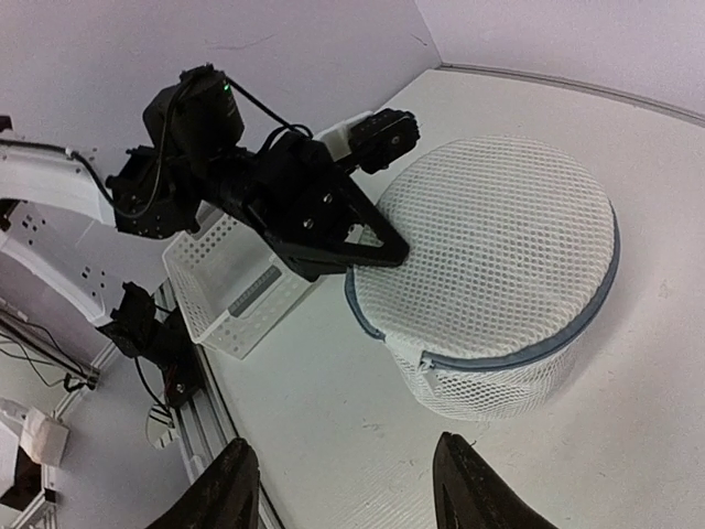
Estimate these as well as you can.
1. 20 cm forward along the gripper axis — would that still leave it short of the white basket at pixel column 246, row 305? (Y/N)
Y
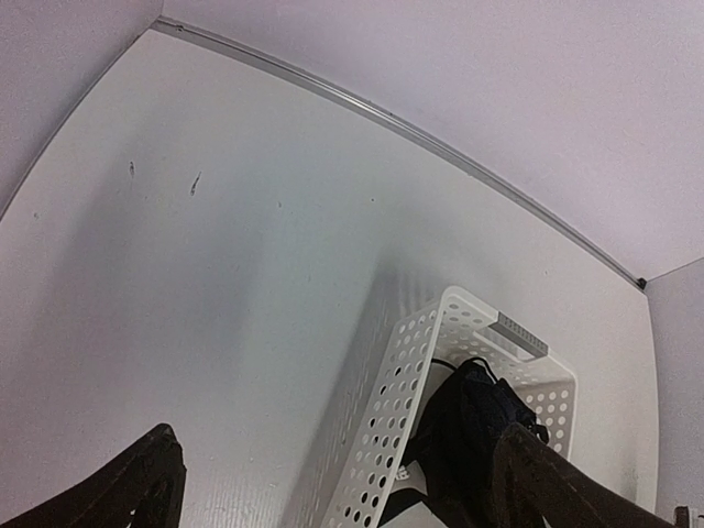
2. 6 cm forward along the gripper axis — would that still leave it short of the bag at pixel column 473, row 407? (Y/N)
Y
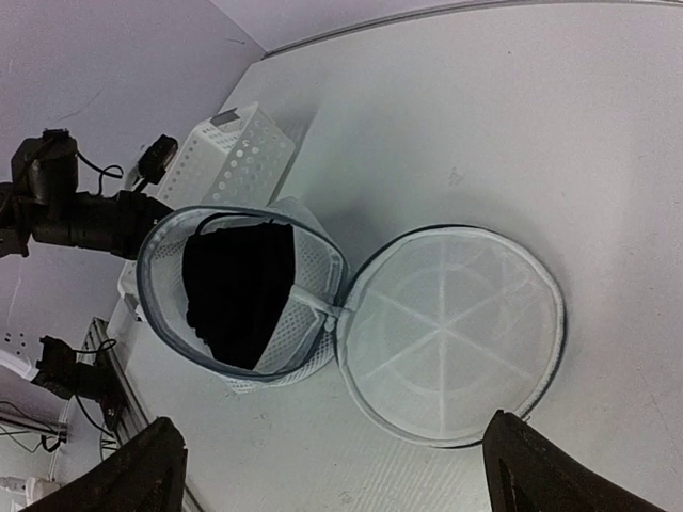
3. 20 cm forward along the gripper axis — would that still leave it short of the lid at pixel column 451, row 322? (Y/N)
N
